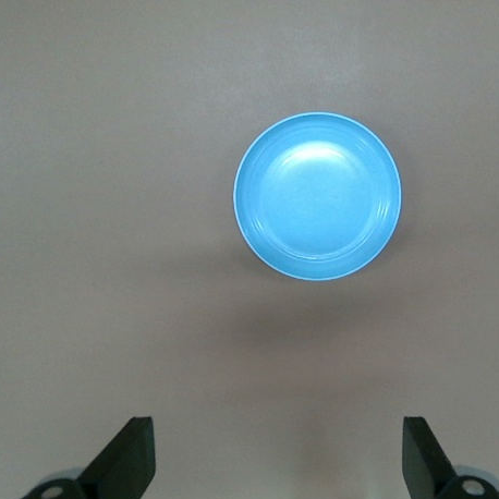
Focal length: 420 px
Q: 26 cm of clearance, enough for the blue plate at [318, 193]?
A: Yes
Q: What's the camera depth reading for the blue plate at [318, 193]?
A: 51.5 cm
